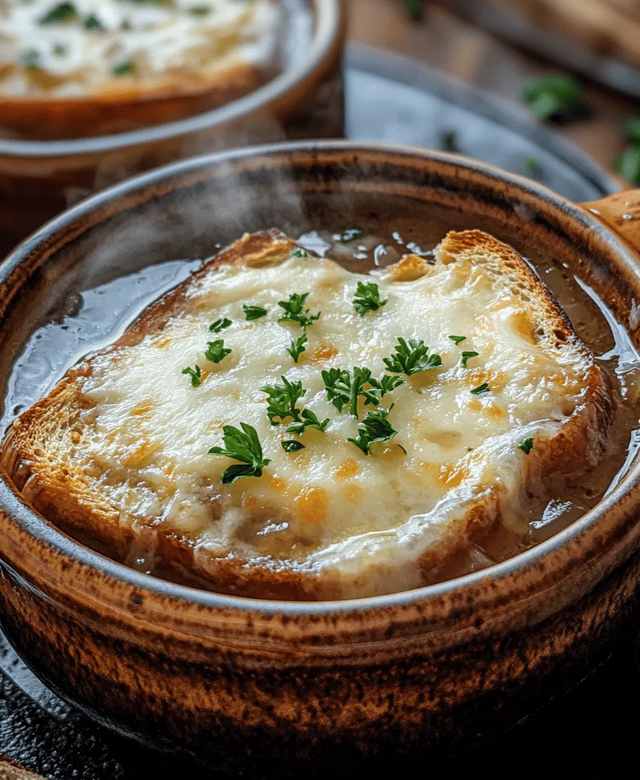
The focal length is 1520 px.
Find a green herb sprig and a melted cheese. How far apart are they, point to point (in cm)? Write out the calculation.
Green herb sprig: at (241, 453), depth ~ 29.3 cm
Melted cheese: at (332, 468), depth ~ 29.2 cm
Difference in the image plane ~ 1.8 cm
Depth difference = 29.3 - 29.2 = 0.1 cm
Straight-line distance = sqrt(difference in the image plane**2 + depth difference**2) = sqrt(1.8**2 + 0.1**2) = 1.8 cm
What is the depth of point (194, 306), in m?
0.341
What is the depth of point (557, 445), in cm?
30.0
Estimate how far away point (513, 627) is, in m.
0.265
